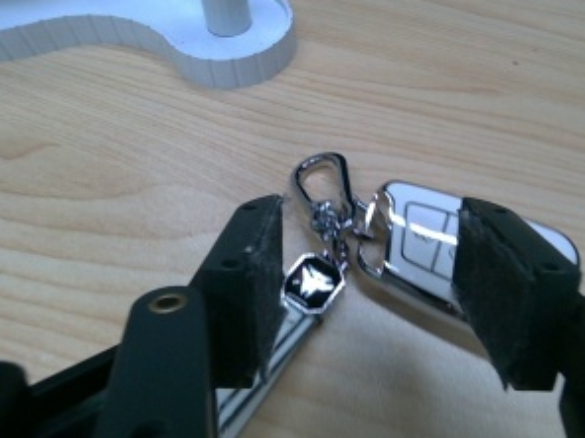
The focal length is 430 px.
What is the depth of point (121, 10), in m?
0.197
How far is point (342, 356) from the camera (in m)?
0.129
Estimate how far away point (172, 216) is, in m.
0.155
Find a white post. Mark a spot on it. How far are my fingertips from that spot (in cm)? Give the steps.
Where the fingertips would meet: at (369, 241), depth ≈ 11.2 cm
White post: at (226, 14), depth ≈ 18.2 cm
Ahead = object depth − fingertip depth = 18.2 − 11.2 = 7.0 cm
Right of the fingertips ≈ -5.5 cm
Down from the fingertips ≈ -9.3 cm
Distance = √(ahead² + right² + down²) = √(7.0² + (-5.5)² + (-9.3)²) = 12.9 cm
